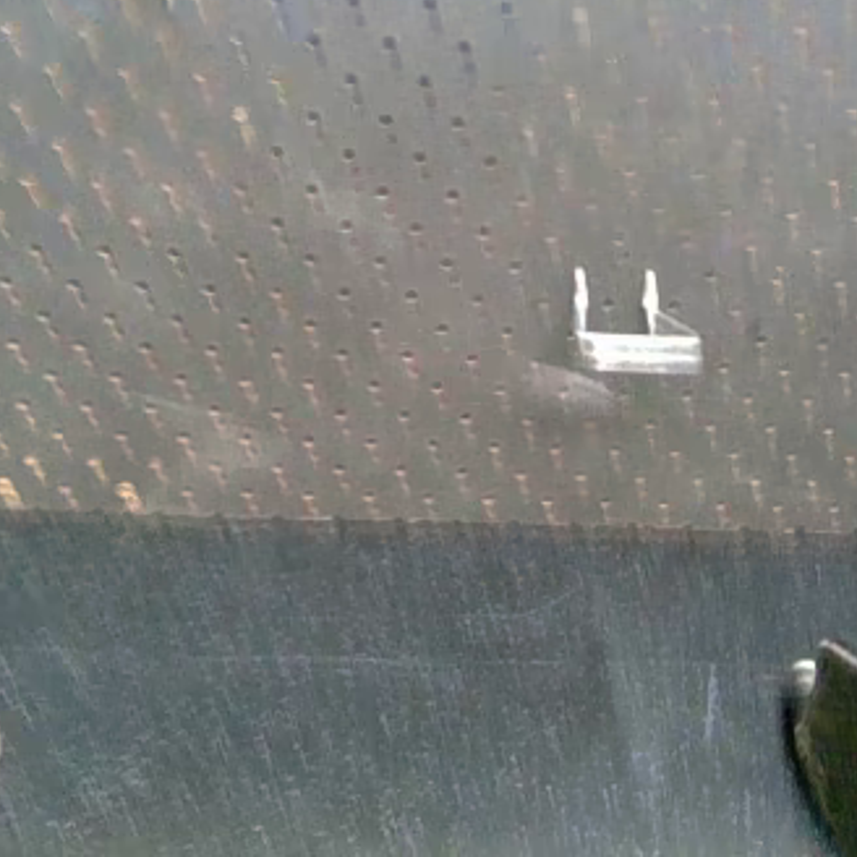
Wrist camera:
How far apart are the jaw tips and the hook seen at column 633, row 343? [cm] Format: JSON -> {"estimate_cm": 26.1}
